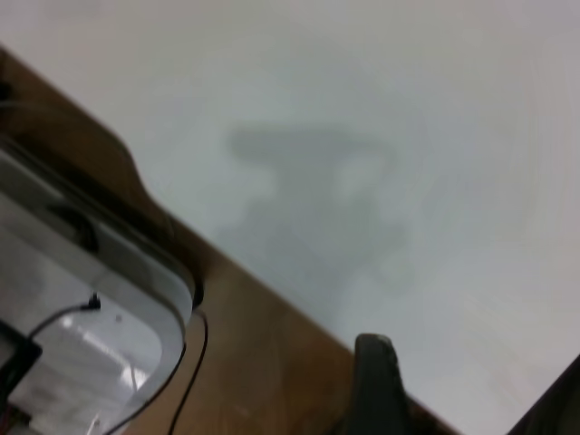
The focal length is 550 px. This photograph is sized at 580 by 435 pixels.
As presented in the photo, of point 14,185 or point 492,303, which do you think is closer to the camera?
point 14,185

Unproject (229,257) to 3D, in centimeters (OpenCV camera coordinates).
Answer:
(-4.8, 3.1, 47.9)

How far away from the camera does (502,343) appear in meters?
0.513

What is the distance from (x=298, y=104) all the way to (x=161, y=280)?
0.632ft

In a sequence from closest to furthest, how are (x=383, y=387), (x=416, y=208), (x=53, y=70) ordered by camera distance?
(x=383, y=387) → (x=53, y=70) → (x=416, y=208)

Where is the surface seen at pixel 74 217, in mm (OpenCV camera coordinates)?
(-177, -4, 466)

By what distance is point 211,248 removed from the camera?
0.482m

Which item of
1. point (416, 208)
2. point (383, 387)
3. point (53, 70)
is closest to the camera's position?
point (383, 387)

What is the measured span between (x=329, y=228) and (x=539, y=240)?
192 millimetres

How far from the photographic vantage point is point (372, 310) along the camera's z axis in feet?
1.625

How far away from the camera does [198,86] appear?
1.487 feet

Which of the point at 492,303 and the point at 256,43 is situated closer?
the point at 256,43

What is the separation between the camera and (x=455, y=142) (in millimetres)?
480

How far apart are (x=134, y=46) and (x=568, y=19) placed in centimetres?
36.5

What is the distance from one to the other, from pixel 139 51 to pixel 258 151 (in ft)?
0.408

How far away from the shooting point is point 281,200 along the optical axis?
47.3 cm

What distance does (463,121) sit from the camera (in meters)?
0.478

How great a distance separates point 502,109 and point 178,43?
279 millimetres

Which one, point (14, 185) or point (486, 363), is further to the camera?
point (486, 363)

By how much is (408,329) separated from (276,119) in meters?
0.222

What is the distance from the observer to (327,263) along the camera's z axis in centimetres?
48.5

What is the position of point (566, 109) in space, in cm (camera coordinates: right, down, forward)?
(24.5, -9.8, 48.4)

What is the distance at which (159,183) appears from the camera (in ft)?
1.512
